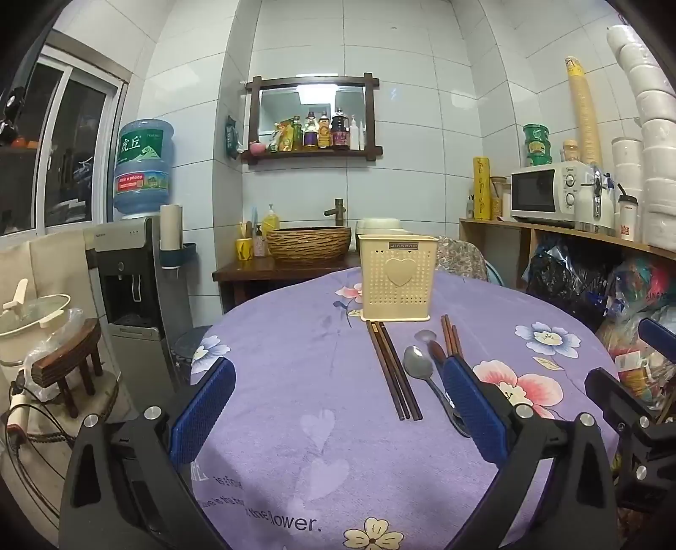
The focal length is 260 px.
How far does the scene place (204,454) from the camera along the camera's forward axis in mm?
178

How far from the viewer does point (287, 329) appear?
44.9cm

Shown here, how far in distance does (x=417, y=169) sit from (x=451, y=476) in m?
1.508

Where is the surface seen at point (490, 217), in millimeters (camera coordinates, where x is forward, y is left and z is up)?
(1228, -842, 369)

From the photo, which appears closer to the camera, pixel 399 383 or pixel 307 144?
pixel 399 383

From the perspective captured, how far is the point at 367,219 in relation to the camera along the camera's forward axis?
969mm

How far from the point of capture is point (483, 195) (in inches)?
47.33

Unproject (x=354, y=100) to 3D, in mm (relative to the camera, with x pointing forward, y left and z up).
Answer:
(1244, -94, 1077)

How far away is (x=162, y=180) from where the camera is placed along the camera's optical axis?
811 millimetres

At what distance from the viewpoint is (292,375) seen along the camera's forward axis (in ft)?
1.033

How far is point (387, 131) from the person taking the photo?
129.7 cm

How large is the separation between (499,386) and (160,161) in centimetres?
120.0

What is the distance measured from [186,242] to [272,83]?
3.398ft

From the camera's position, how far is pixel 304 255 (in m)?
1.026

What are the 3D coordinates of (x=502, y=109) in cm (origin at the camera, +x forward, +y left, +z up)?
(102.1, -95.0, 100.8)

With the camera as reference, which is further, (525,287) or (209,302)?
(209,302)

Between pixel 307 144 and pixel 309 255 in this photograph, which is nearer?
pixel 309 255

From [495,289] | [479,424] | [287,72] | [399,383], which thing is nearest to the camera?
[479,424]

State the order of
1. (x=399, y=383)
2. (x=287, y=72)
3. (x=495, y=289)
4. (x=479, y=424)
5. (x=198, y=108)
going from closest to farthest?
(x=479, y=424), (x=399, y=383), (x=495, y=289), (x=198, y=108), (x=287, y=72)

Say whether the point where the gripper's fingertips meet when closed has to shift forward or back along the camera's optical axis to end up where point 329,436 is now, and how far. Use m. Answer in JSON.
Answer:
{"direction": "forward", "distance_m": 0.085}

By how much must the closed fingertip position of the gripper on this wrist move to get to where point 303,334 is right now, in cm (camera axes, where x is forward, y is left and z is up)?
(29.7, 5.8, -5.0)

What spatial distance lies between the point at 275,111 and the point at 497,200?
1.356 meters

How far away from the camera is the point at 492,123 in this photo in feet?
3.776

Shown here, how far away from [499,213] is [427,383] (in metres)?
1.267

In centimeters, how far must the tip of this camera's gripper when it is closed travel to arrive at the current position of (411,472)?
14.1

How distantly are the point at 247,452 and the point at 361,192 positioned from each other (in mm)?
1383

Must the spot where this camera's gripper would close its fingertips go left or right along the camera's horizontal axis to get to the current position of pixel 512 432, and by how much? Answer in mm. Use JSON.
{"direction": "right", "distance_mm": 53}
